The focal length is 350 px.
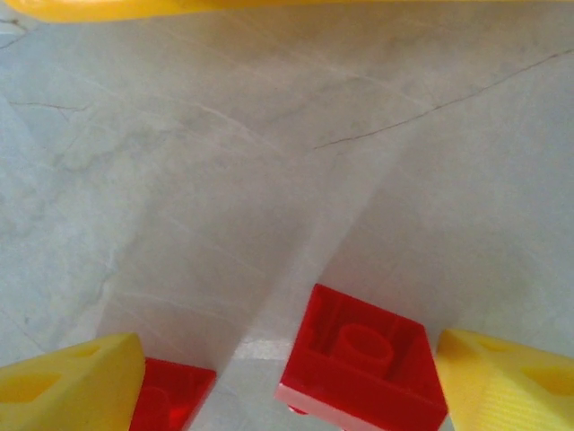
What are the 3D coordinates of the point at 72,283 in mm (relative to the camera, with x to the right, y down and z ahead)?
(-72, 23, 119)

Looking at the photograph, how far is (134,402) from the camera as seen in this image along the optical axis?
0.09 metres

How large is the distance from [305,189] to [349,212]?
0.043 ft

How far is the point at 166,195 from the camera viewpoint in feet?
0.34

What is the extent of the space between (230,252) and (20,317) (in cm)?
8.8

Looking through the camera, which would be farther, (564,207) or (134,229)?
(134,229)

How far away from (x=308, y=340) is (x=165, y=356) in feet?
0.19

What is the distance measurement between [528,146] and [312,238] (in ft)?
0.18

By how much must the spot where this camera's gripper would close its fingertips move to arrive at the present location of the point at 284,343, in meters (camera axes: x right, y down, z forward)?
(-0.001, 0.003, 0.013)

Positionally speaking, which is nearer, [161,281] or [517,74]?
[517,74]

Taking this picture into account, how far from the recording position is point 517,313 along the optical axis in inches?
3.50

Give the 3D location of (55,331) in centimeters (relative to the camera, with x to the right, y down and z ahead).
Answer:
(-8.2, 4.1, 12.6)

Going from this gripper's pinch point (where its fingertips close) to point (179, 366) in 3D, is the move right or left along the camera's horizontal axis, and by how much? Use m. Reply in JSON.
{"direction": "left", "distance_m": 0.035}

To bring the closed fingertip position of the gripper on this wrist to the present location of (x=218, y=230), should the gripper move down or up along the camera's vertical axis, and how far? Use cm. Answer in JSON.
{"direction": "up", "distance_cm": 3.1}

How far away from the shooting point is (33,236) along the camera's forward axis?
0.12 meters

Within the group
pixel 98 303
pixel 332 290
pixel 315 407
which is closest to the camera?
pixel 315 407

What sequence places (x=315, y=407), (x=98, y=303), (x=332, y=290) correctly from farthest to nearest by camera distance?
(x=98, y=303) > (x=332, y=290) > (x=315, y=407)

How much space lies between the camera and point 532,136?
0.08 metres

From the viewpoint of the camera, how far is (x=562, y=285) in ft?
0.28

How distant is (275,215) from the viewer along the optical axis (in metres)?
0.10

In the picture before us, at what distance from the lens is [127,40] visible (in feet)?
0.31

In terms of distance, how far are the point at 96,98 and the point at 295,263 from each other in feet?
0.24

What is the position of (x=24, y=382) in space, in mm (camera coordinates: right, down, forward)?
(-52, 33, 70)

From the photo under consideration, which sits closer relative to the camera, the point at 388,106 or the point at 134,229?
the point at 388,106

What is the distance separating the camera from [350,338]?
85 mm

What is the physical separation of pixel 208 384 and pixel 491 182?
0.10 meters

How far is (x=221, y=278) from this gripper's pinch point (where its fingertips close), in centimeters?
2.9
